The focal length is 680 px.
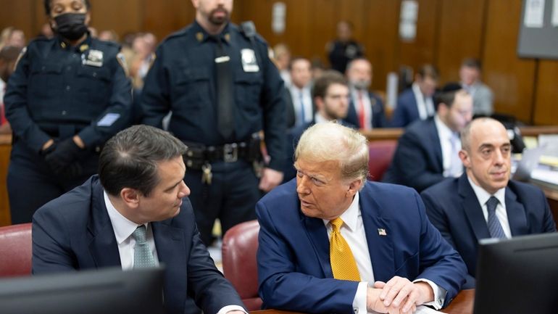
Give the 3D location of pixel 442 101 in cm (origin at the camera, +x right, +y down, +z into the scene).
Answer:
(109, -37, 452)

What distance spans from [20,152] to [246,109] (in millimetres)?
1138

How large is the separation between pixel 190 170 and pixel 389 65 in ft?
25.4

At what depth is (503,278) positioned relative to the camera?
5.00 ft

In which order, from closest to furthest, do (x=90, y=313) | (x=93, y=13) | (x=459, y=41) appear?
(x=90, y=313) < (x=459, y=41) < (x=93, y=13)

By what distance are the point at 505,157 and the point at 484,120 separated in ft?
0.67

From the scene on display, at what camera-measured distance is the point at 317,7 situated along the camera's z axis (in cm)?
1211

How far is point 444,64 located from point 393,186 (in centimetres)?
732

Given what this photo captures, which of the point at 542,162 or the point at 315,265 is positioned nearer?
the point at 315,265

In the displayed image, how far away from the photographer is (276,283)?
2121mm

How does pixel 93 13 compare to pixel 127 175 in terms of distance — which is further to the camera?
pixel 93 13

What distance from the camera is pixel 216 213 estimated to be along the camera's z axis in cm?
351

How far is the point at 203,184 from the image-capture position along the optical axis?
342cm

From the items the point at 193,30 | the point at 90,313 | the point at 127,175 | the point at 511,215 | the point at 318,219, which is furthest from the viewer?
the point at 193,30

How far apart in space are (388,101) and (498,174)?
728 cm

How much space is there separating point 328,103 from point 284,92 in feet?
4.30

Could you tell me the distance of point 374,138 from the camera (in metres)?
5.13

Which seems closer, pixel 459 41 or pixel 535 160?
pixel 535 160

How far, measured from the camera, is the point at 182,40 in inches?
136

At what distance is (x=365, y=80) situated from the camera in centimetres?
731

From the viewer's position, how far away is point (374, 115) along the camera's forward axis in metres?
6.81

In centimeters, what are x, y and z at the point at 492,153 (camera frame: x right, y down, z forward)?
(92, -2, 292)

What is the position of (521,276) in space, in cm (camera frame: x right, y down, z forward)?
(55, 27, 155)
